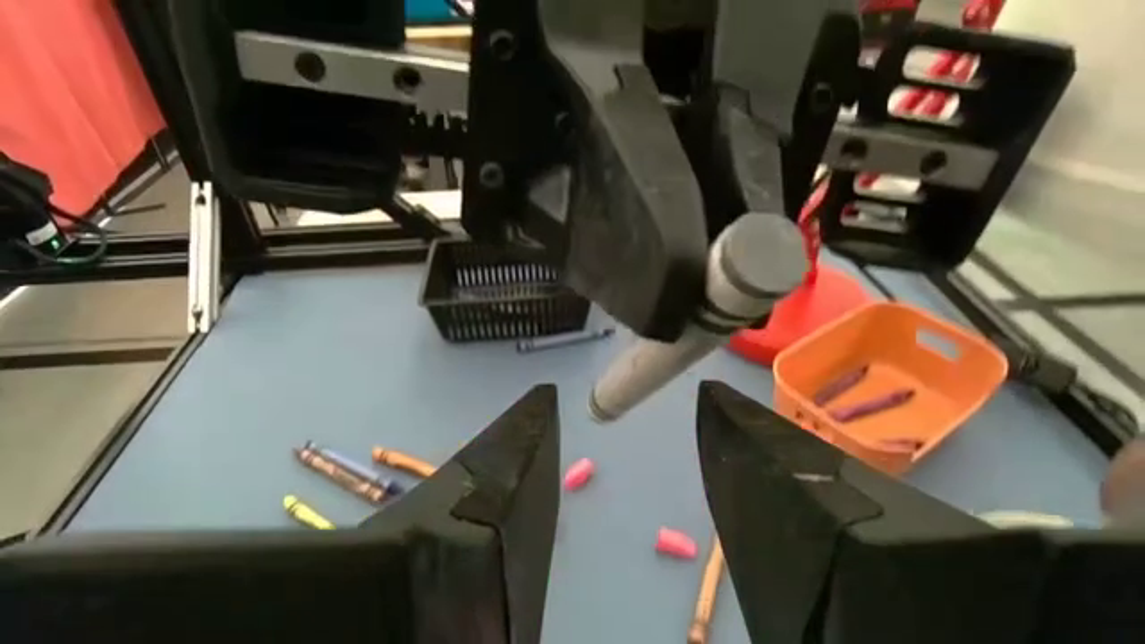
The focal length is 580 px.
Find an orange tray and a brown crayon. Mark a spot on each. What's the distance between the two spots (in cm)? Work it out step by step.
Orange tray: pixel (920, 355), depth ≈ 45.5 cm
Brown crayon: pixel (324, 466), depth ≈ 41.4 cm
Difference in the image plane ≈ 45.8 cm
Depth difference = 45.5 - 41.4 = 4.1 cm
Distance = sqrt(difference in the image plane^2 + depth difference^2) = sqrt(45.8^2 + 4.1^2) = 46.0 cm
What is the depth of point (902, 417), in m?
0.436
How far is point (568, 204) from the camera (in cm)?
10.7
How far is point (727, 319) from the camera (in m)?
0.067
